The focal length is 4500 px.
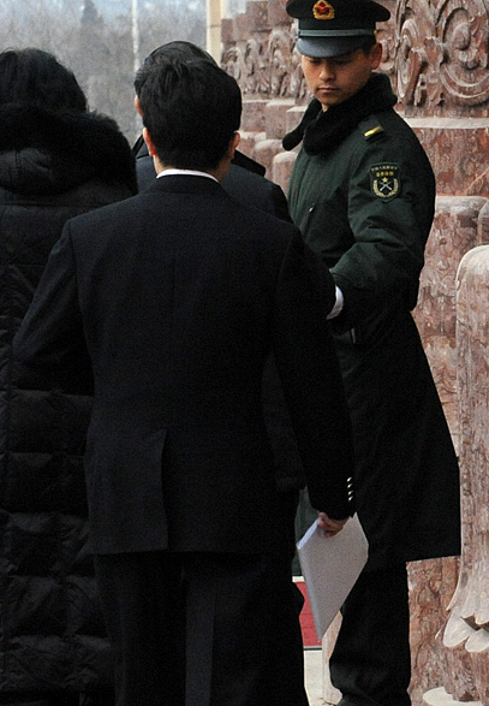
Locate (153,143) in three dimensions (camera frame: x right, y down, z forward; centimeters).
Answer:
(-18, -42, 911)

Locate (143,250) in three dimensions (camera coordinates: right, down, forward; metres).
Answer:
(-0.20, -0.20, 8.85)

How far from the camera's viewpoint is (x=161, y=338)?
877 cm

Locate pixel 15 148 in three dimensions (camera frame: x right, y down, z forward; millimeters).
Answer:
(-511, -454, 10021)

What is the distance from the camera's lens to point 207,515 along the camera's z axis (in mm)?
8724

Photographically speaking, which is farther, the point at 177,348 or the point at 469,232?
the point at 469,232

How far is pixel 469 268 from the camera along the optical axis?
8.72 meters

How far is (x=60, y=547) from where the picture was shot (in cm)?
981

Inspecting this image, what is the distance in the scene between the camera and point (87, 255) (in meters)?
8.92

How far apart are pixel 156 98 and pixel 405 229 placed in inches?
95.3

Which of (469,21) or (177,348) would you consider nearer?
(177,348)

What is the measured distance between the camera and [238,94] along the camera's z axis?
9.08 m

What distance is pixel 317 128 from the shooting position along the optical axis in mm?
11851

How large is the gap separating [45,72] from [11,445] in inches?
37.0

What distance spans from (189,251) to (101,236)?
0.63 feet

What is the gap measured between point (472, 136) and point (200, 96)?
3560mm

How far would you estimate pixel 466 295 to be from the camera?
867 centimetres

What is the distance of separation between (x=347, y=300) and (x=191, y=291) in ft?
7.22

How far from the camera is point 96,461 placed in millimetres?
8928

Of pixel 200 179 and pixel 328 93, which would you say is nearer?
pixel 200 179

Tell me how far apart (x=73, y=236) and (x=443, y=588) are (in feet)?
13.0
